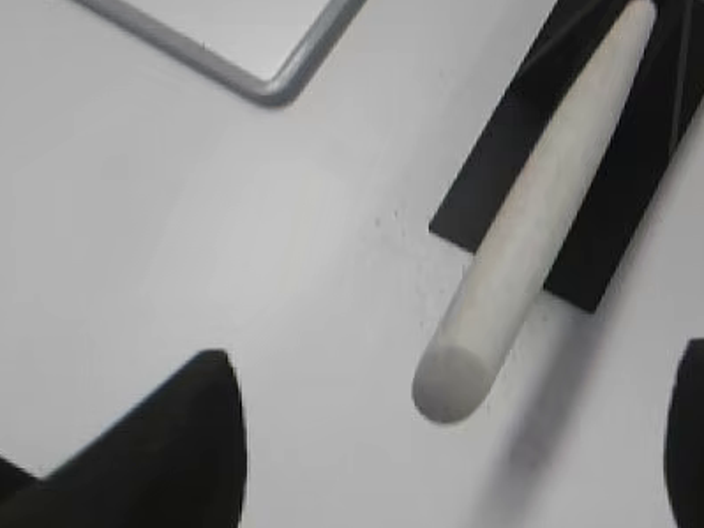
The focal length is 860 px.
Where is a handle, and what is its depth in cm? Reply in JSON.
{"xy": [464, 354], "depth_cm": 20.9}
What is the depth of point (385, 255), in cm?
36.7
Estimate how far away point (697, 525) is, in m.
0.11
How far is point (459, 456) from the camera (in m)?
0.35
